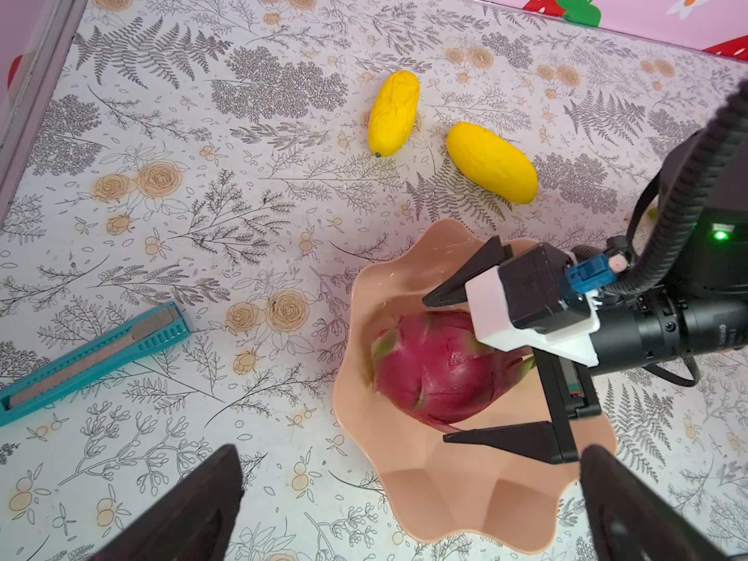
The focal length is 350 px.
Query: Looking at this image, which object is closer to the gripper's fingertips: the fruit bowl near 453,488 or the yellow oblong fruit near 488,160?
Result: fruit bowl
Query: Measured from the camera, is the dragon fruit near 440,373 farther or closer than the yellow oblong fruit near 488,160?
Result: closer
Query: Against the fruit bowl near 453,488, is the dragon fruit near 440,373 down or up in the picture?
Result: up
